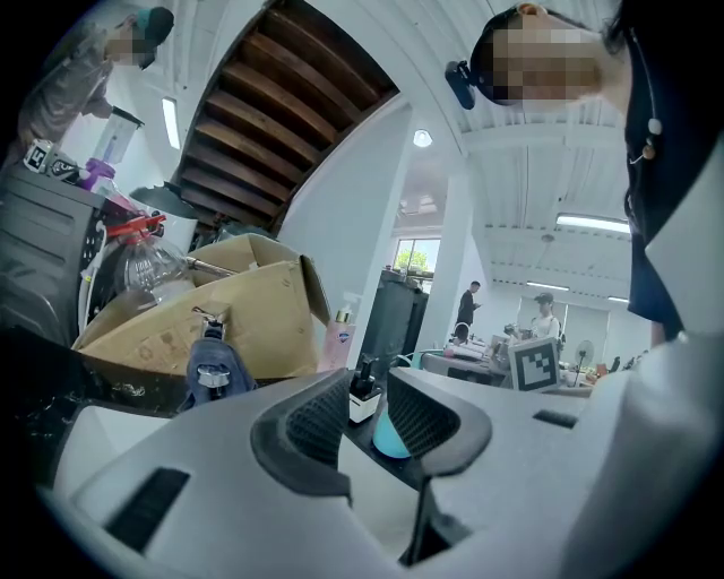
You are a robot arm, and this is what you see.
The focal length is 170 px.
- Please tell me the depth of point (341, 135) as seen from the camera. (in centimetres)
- 123.8 cm from the camera.
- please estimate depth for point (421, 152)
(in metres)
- 1.608 m or so.
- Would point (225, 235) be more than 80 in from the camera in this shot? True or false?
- false
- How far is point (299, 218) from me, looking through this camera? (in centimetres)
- The camera is 167.0 cm from point (299, 218).
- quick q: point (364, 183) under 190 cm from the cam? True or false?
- true
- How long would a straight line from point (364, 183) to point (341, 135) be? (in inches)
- Roughly 28.8 in.
